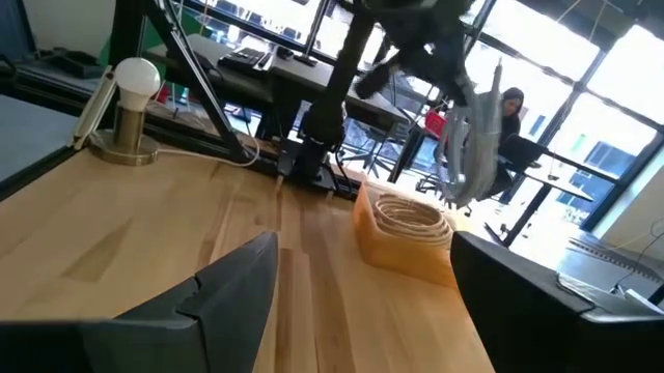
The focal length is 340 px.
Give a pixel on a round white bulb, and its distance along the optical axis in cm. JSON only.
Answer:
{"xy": [132, 104], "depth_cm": 50.3}

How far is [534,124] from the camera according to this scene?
12.879ft

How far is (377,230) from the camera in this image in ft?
1.704

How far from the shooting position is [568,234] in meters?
4.320

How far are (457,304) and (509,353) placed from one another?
20.01 inches

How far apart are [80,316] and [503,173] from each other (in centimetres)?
338.3

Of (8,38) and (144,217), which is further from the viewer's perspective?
(8,38)

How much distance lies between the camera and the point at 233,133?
2.101 feet

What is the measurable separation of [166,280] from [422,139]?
275.6 centimetres

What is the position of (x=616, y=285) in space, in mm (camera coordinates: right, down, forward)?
(2808, 1011, 3376)

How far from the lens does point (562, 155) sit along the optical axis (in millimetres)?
4199

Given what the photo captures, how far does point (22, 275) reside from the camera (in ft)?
0.995

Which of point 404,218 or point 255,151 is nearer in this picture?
point 404,218

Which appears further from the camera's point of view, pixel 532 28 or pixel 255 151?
pixel 532 28

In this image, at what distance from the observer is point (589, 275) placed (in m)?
3.406

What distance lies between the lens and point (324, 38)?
3156 mm

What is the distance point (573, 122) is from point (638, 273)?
190.8 cm

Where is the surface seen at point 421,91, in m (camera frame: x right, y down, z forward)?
(0.810, -0.934, 3.320)
